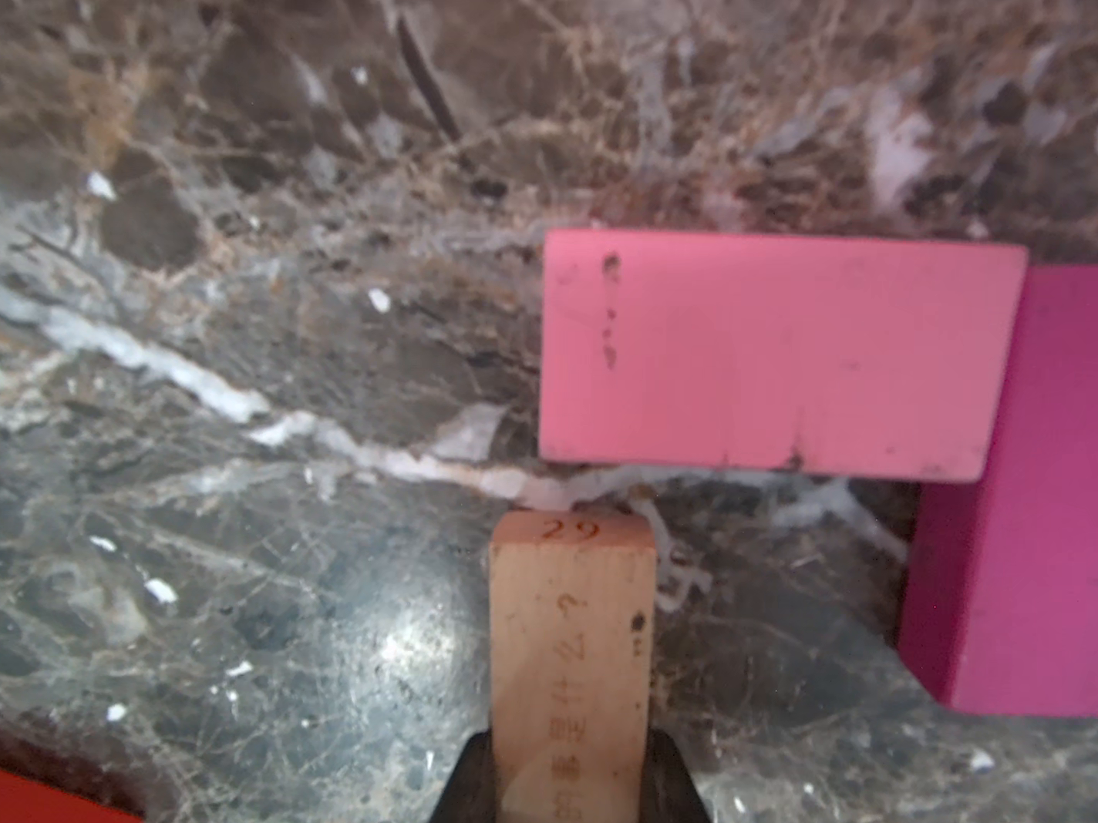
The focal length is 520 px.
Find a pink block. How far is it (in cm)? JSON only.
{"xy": [772, 355], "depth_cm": 6.8}
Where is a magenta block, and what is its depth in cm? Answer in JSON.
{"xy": [1093, 496], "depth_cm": 7.0}
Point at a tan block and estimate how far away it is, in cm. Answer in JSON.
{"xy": [574, 626], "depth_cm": 7.8}
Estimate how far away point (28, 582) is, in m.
0.098
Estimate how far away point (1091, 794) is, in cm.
9.7
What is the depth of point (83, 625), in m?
0.100
